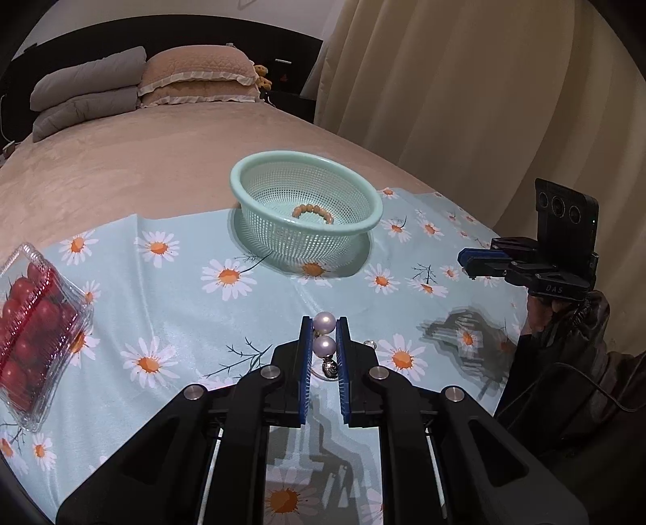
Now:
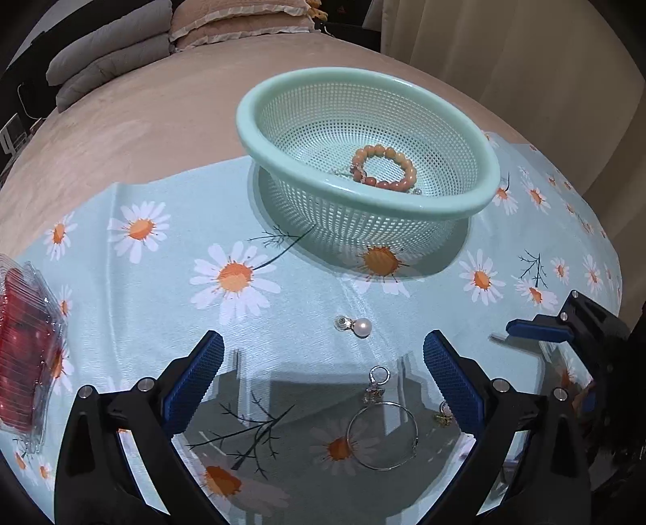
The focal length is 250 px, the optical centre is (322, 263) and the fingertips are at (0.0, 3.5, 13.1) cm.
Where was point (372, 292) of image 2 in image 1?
[309, 284]
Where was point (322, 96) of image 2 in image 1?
[275, 170]
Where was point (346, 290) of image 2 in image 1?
[294, 283]
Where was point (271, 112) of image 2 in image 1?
[248, 178]
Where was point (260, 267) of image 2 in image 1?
[244, 271]
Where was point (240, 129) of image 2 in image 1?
[232, 186]
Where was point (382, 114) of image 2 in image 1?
[312, 183]
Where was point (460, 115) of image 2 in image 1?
[363, 180]
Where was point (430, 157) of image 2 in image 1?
[342, 209]
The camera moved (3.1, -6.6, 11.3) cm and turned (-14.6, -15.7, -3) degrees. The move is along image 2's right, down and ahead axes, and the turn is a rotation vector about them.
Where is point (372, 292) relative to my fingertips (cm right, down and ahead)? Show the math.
In image 1: (309, 284)
Lens distortion: small
Without the rotation = (309, 284) rotated by (14.6, 15.7, 3) degrees = (380, 220)
Disparity in y = 220 - 292 = -72 px
Pixels from centre = 220 - 263 = -43 px
Depth = (focal length * move down - pixels from centre * move ahead) / disparity = (250 * (-6.6) - (-43) * 11.3) / (-72) = (-1650 - (-485.9)) / (-72) = -1164.1 / (-72) = 16.2 cm
Right of the camera: about 3.3 cm
Down from the camera: about 2.0 cm
From the fingertips = (right, down, depth) - fingertips = (3.3, 2.0, 16.2) - (0.0, 3.5, 13.1) = (3.3, -1.5, 3.1) cm
If I closed now, would that point be between the fingertips? no
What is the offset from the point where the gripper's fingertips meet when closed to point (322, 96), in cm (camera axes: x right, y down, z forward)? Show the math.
In image 1: (275, 170)
Lens distortion: too large to triangulate
Depth by eye: about 21.8 cm
Right of the camera: about 0.0 cm
Down from the camera: about -17.3 cm
From the fingertips = (right, down, depth) - fingertips = (0.0, -17.3, 21.8) - (0.0, 3.5, 13.1) = (0.0, -20.8, 8.7) cm
If I closed now, would that point be between the fingertips? no
